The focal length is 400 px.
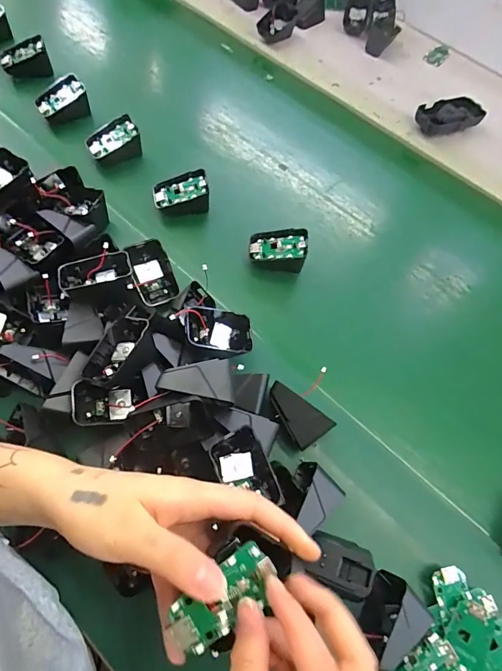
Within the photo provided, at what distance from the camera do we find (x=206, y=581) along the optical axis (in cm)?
19.8

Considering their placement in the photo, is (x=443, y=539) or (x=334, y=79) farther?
(x=334, y=79)

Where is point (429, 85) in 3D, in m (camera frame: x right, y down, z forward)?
(0.305, -0.426, 0.700)

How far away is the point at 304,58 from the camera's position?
713mm

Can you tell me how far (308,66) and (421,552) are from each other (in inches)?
29.02

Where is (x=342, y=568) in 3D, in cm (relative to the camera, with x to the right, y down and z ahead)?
(7.5, 19.3, 32.7)

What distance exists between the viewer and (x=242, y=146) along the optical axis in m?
0.587

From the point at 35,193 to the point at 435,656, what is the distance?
0.595 metres

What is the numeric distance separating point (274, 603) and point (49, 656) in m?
0.193

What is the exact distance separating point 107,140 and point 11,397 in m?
0.356

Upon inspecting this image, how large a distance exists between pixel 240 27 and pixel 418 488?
819mm

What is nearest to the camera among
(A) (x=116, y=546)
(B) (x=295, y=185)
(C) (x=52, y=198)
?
(A) (x=116, y=546)

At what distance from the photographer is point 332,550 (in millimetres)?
335

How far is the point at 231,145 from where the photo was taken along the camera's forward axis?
0.587 metres

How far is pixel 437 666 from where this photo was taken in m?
0.304

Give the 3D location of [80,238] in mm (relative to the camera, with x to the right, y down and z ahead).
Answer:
(-188, -106, 438)

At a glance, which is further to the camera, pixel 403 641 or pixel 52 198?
pixel 52 198

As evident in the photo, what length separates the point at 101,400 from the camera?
1.205ft

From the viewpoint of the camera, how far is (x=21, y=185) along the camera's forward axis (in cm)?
45.2

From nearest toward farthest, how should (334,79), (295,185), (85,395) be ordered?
(85,395)
(295,185)
(334,79)

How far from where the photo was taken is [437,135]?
2.042 ft

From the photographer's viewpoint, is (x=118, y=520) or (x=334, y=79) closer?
(x=118, y=520)

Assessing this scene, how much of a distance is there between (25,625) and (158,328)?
0.253 meters
